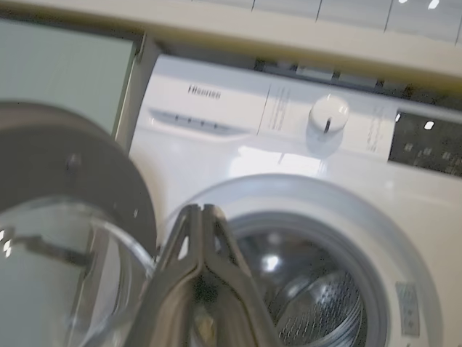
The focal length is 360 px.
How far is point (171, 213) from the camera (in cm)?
56.0
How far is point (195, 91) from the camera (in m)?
0.558
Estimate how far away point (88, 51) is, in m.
0.597
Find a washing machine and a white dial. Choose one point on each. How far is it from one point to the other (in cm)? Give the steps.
Washing machine: pixel (369, 187), depth ≈ 49.6 cm
White dial: pixel (330, 109), depth ≈ 50.4 cm
Difference across the image ≈ 12.2 cm
Depth difference = 50.4 − 49.6 = 0.8 cm
Total distance = √(difference across the image² + depth difference²) = √(12.2² + 0.8²) = 12.2 cm
